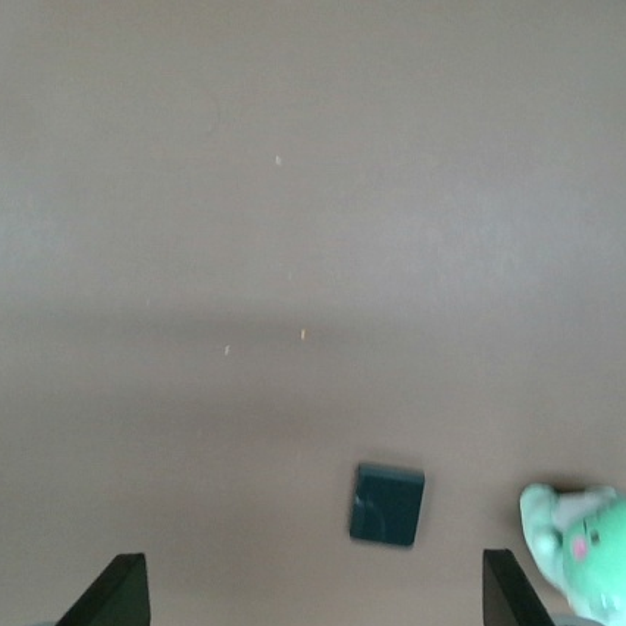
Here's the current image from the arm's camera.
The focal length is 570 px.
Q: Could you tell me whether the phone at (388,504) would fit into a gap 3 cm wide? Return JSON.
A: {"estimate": false}
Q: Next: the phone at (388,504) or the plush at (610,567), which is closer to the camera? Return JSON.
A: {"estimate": "plush"}
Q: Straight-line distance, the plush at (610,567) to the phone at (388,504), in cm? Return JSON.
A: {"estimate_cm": 23.4}
